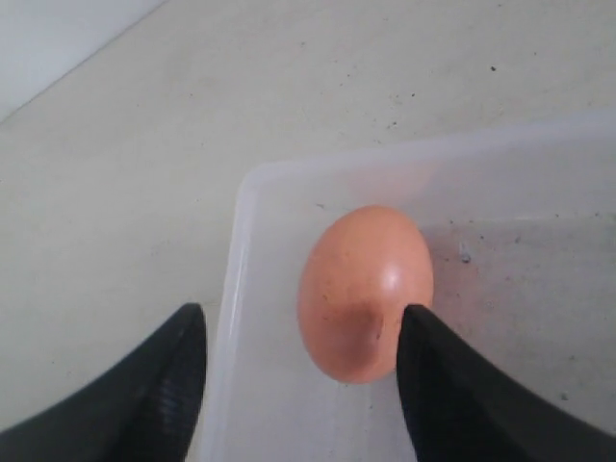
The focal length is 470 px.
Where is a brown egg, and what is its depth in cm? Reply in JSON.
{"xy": [369, 265], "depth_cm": 13.7}
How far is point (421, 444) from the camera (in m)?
0.102
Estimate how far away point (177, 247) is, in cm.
28.0
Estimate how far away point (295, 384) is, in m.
0.203
